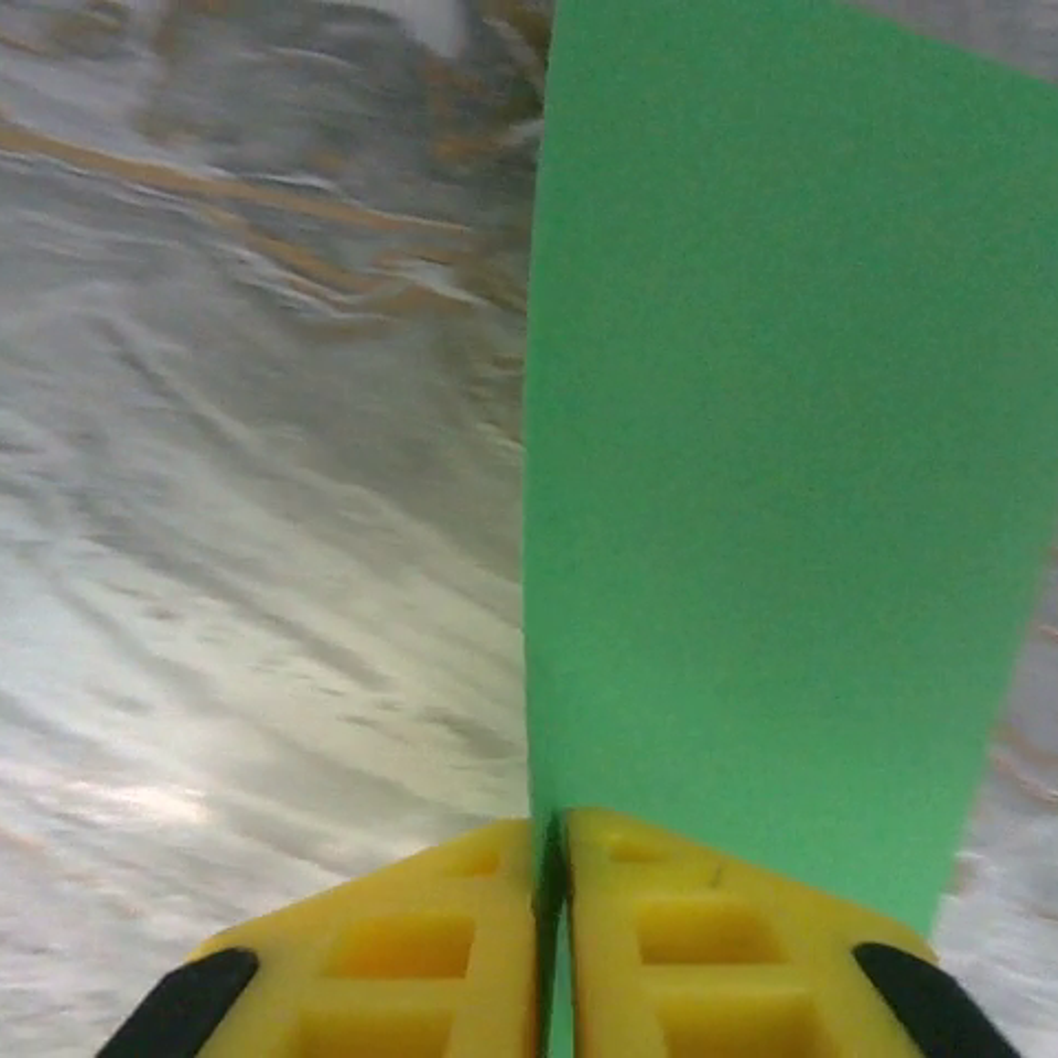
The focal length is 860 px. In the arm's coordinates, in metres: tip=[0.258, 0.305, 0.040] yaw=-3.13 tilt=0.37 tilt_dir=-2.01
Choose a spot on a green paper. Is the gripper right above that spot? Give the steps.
Green paper: pixel (836, 243)
Going straight down, the gripper lands at: (524, 768)
Offset right in the image ≈ 0.043 m
Offset up in the image ≈ 0.071 m
Image right, in the arm's axes = (cos(yaw), sin(yaw)) = (cos(-3.13), sin(-3.13)) = (-1.000, -0.012)
Image up, in the arm's axes = (-sin(yaw), cos(yaw)) = (0.012, -1.000)
Move = offset right × image right + offset up × image up = 0.043 × (-1.000, -0.012) + 0.071 × (0.012, -1.000) = (-0.042, -0.072) m
Goal = tip + move = (0.258, 0.305) + (-0.042, -0.072) = (0.216, 0.233) m
Length of the move = √((-0.042)² + (-0.072)²) = 0.083 m
Lined up (within 0.02 m)? 0.083 ≥ 0.02, so no
